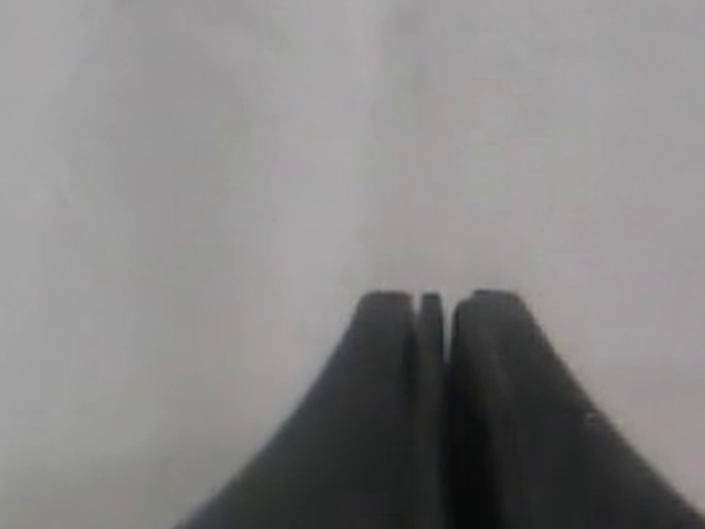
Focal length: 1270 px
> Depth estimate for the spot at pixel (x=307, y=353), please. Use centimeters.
The depth is 79.5 cm.
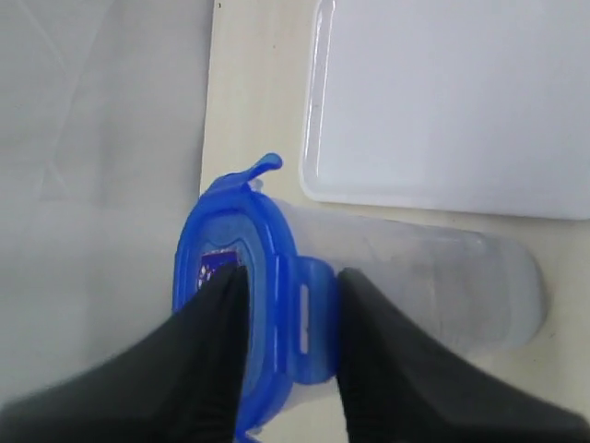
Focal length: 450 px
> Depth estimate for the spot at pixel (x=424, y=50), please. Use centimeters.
The depth is 30.1 cm.
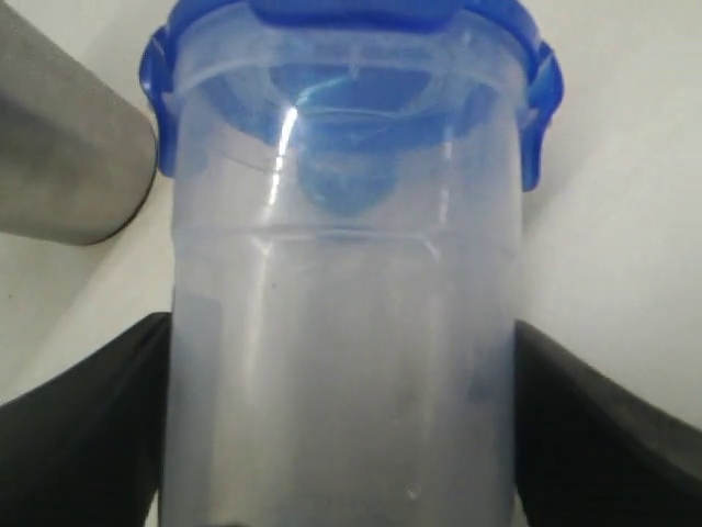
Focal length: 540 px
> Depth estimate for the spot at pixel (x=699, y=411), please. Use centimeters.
The depth is 12.2 cm.
